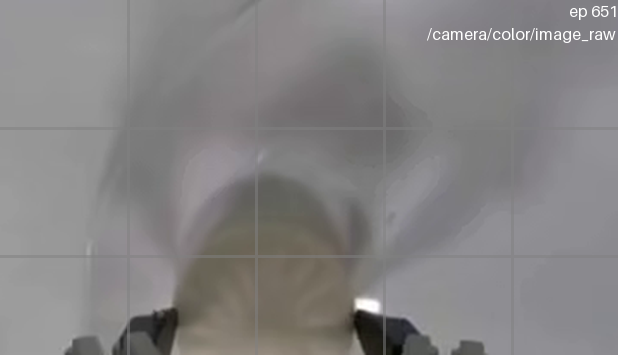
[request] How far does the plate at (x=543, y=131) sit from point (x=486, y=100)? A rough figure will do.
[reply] 1 inch
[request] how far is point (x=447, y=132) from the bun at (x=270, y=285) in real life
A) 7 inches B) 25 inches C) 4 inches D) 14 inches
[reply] C) 4 inches
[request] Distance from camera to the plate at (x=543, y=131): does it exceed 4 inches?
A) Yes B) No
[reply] A) Yes
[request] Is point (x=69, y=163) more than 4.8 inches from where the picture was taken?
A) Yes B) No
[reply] A) Yes
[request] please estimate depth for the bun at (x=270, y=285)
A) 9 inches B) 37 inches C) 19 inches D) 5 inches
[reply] A) 9 inches
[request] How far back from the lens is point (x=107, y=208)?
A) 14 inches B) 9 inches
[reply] B) 9 inches
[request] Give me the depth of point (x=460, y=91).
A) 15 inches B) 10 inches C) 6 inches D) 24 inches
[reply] B) 10 inches
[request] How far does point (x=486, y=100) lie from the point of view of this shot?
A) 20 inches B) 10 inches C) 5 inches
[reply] B) 10 inches
